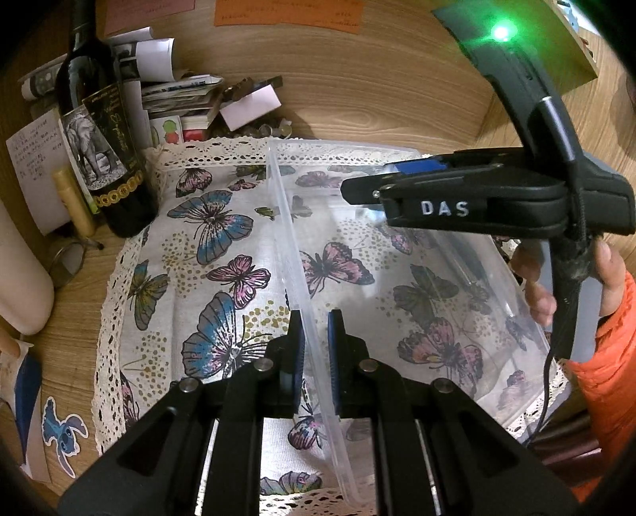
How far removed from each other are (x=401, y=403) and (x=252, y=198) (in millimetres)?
244

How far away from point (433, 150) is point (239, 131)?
382mm

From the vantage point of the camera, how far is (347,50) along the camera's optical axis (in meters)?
0.266

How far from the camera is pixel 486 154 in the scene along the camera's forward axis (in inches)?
5.07

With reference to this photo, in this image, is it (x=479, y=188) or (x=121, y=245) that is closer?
(x=479, y=188)

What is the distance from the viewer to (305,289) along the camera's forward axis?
12.1 cm

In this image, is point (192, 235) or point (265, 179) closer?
point (192, 235)

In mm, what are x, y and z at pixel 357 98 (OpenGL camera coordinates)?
(65, 258, -335)

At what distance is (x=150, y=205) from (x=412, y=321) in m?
0.289

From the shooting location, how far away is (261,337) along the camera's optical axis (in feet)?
0.526

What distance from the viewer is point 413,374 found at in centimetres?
16.1

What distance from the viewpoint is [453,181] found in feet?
0.266

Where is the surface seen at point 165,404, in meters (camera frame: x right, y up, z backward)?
(-0.046, -0.045, -0.054)

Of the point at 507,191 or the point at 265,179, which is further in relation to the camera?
the point at 265,179

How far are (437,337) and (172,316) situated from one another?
21.7 centimetres

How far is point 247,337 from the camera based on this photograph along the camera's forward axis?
159mm

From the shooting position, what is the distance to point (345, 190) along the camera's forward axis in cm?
16.8
